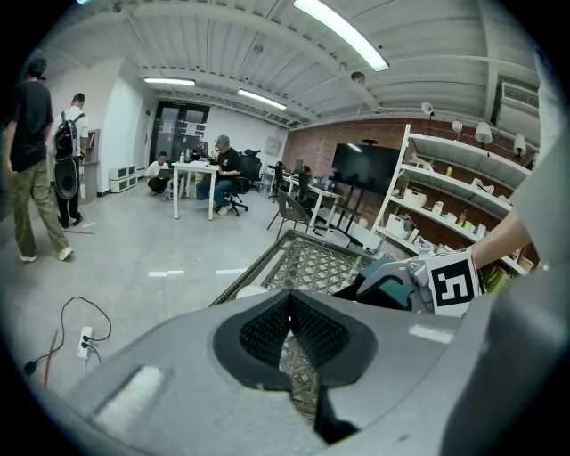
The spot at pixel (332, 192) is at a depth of 2.8 metres.
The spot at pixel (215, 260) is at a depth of 1.2 metres.
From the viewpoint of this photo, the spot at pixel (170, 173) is 2.0 metres away.
